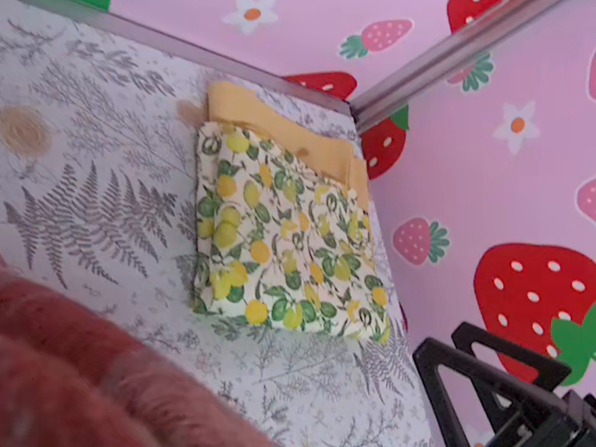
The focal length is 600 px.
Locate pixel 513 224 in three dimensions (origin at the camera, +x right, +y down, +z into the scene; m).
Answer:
(0.276, 0.004, 0.744)

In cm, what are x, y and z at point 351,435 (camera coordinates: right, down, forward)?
(5.8, 21.6, 62.5)

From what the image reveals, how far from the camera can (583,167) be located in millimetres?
692

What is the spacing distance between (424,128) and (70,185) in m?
0.508

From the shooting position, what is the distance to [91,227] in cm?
50.2

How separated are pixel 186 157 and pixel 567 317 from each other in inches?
18.42

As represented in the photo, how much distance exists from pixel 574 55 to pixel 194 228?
19.26 inches

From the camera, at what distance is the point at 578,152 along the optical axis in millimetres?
697

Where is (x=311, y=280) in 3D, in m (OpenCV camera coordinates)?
(0.015, 0.056, 0.595)

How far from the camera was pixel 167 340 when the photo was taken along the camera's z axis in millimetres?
511

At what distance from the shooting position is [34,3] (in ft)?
1.854

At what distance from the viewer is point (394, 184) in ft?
2.877

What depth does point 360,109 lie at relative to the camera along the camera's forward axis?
0.902 metres

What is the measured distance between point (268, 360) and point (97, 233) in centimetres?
19.3

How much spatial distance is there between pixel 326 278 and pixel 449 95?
34.8 cm

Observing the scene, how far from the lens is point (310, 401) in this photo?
1.969 feet

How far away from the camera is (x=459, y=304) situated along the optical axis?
0.788 meters
